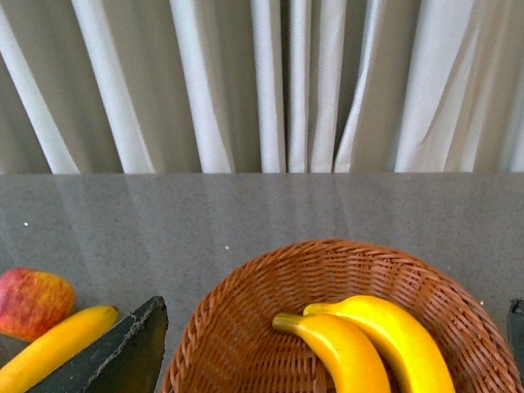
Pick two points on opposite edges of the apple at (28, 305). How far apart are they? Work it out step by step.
Real size ≈ 6.1 cm
Edge pixels: (19, 339), (39, 271)
Apparent size = √((39 - 19)² + (339 - 271)²) = 71 px
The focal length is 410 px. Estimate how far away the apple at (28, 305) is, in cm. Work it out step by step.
Depth = focal length × real size / apparent size = 410 × 6.1 / 71 = 35.2 cm
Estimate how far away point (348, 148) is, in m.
0.630
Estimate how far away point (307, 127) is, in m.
0.611
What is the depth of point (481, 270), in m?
0.463
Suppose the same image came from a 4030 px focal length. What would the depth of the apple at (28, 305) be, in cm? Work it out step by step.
Depth = focal length × real size / apparent size = 4030 × 6.1 / 71 = 346.2 cm
